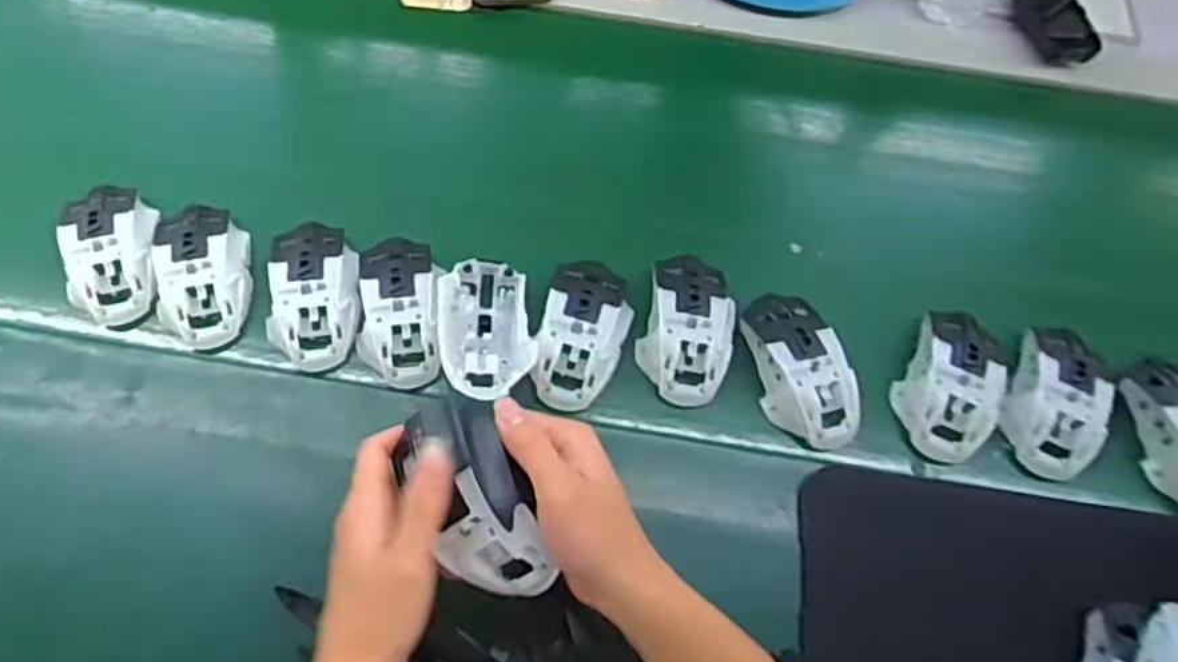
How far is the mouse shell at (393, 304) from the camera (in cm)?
58.6
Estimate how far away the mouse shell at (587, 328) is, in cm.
58.6
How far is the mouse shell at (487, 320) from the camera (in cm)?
57.7
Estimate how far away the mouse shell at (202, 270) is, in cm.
59.1
